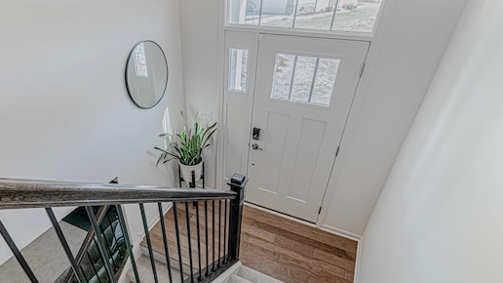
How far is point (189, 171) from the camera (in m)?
3.555
